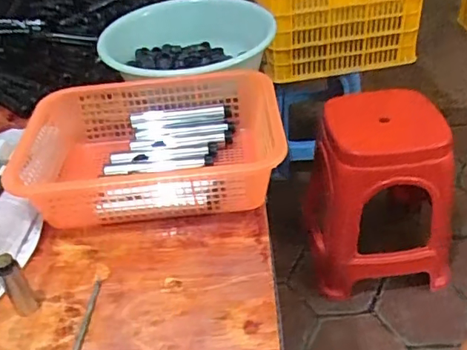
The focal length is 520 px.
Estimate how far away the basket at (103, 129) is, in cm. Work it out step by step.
Endpoints: (2, 175), (288, 146)
Actual size ≈ 39.0 cm
Size in the image = sqrt((288 - 2)^2 + (175 - 146)^2) = 287 px
Depth = focal length * actual size / size in the image = 520 * 39.0 / 287 = 70.7 cm
